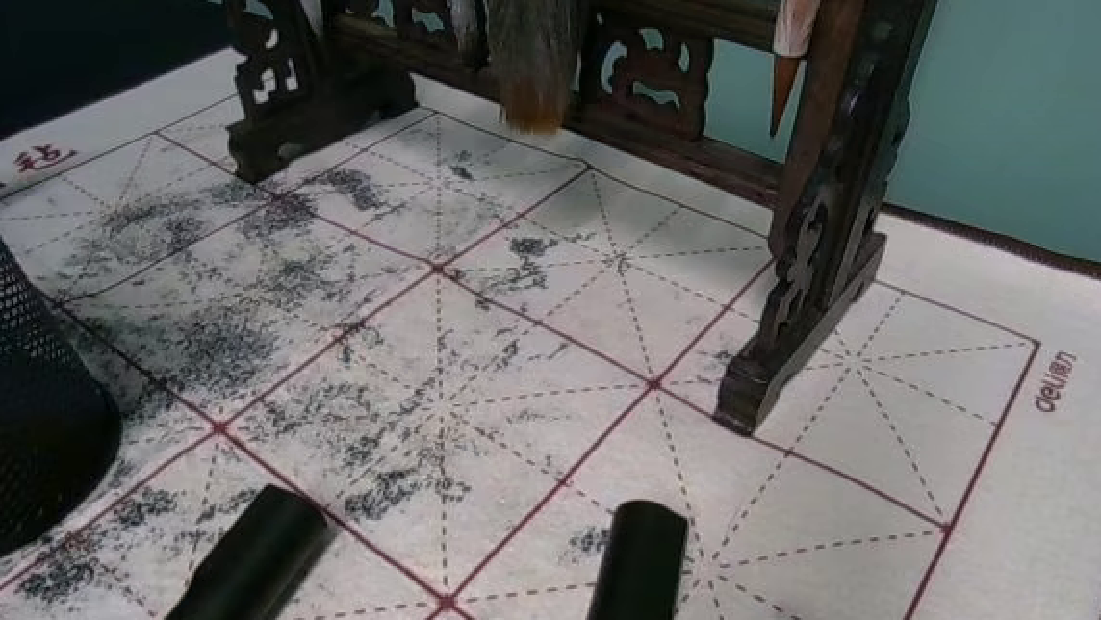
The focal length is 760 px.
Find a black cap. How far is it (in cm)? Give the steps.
Position in the image: (630, 615)
Endpoints: (599, 578), (675, 599)
Apparent span = sqrt((675 - 599)**2 + (599 - 578)**2) = 79 px
Real span ~ 1.9 cm
Distance = focal length * real span / apparent span = 760 * 1.9 / 79 = 18.3 cm
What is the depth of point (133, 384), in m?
0.26
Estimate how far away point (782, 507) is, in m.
0.22
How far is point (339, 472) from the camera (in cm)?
23.0
